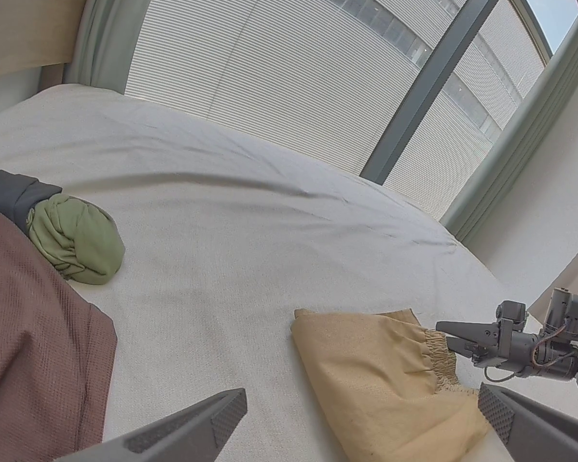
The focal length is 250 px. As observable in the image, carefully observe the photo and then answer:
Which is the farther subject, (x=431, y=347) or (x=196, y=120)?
(x=196, y=120)

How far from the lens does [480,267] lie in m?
0.906

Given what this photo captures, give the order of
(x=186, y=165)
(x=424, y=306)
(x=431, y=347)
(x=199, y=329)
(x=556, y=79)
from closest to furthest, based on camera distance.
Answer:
(x=199, y=329) < (x=431, y=347) < (x=424, y=306) < (x=186, y=165) < (x=556, y=79)

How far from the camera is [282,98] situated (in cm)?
117.6

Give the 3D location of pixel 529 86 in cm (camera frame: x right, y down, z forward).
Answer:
(165.2, -118.6, 117.2)

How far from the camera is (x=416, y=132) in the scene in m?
1.299

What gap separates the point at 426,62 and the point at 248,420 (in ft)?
5.626

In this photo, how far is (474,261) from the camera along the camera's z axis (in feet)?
3.176

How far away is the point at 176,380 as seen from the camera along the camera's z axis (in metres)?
0.196

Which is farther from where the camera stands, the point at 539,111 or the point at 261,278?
the point at 539,111

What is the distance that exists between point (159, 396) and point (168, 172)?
420 mm

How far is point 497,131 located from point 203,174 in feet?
6.256

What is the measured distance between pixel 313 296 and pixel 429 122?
4.650ft

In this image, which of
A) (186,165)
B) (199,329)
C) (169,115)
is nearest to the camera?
(199,329)

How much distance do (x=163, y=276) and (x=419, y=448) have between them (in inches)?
12.44

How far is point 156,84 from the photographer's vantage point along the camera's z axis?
1004mm

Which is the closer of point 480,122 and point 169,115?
point 169,115

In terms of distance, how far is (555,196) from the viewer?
44.89 inches

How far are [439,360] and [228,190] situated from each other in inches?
19.35

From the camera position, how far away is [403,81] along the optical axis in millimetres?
1233

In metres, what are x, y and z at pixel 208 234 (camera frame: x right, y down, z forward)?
(-0.123, 0.003, 0.387)

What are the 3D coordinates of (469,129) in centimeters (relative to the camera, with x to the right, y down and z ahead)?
(112.5, -72.3, 131.4)

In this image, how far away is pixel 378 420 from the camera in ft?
0.518
